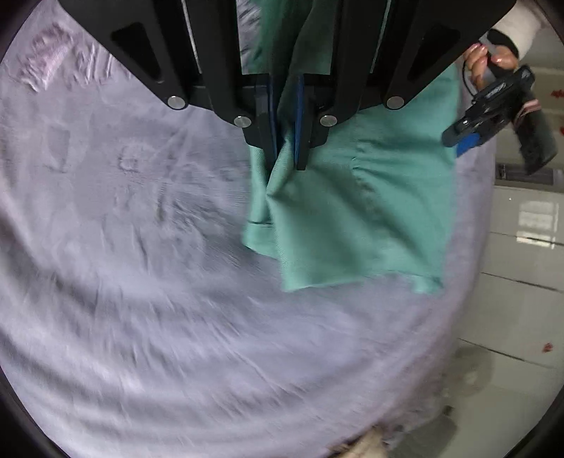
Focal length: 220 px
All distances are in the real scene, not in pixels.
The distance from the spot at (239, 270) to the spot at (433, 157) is 203 mm.
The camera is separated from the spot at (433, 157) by 172 mm.
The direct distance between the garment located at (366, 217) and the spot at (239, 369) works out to 159 mm.
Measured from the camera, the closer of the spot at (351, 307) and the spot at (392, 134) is the spot at (392, 134).
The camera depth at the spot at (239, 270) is 135 mm.
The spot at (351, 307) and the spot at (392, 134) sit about 169 mm from each other.
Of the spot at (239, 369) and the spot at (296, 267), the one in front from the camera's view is the spot at (296, 267).
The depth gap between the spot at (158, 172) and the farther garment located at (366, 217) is 39 mm.
